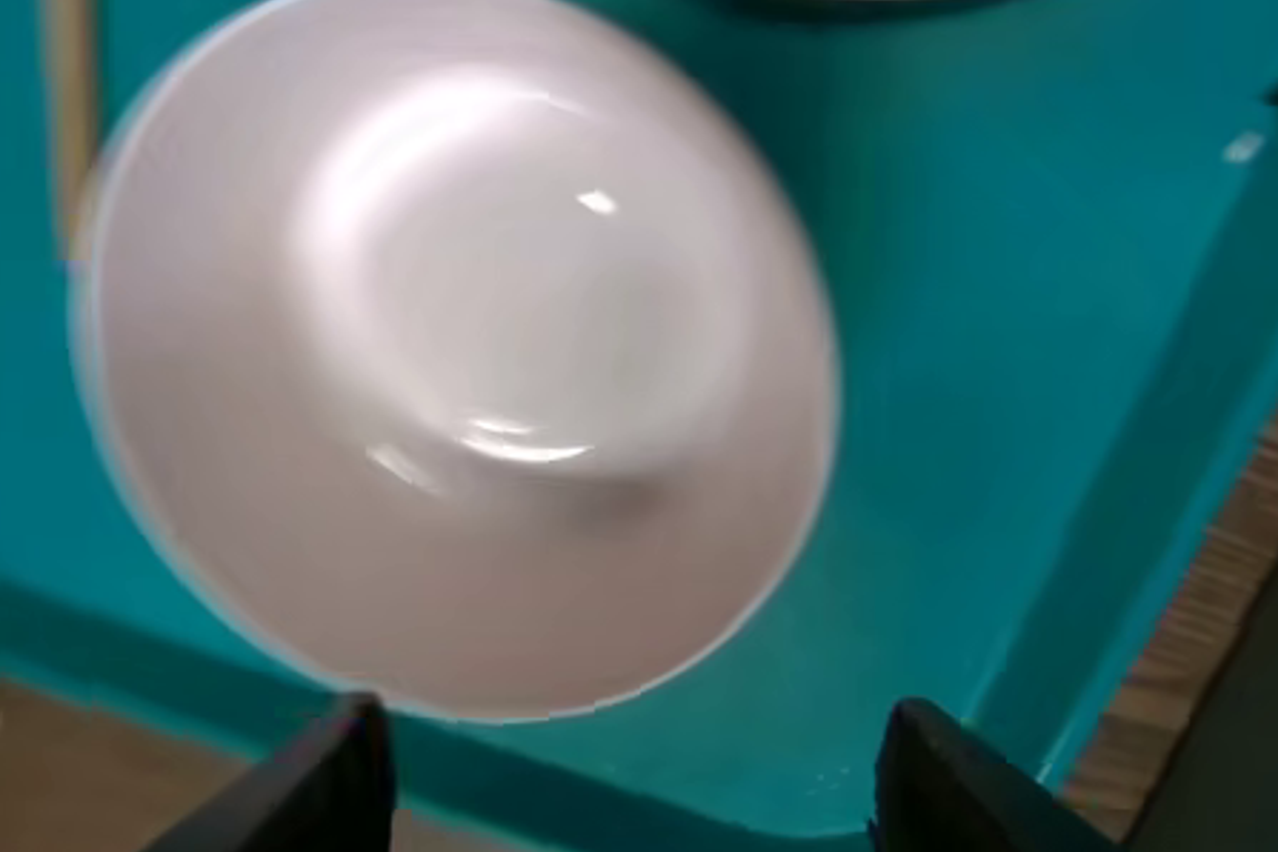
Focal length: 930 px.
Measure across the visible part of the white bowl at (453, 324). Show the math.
Physical size: about 11.9 cm
Edges: (75, 347), (833, 347)
Size in the image = 833 - 75 = 758 px
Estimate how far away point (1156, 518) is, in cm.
16.9
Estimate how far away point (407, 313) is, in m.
0.182
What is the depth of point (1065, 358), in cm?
17.2
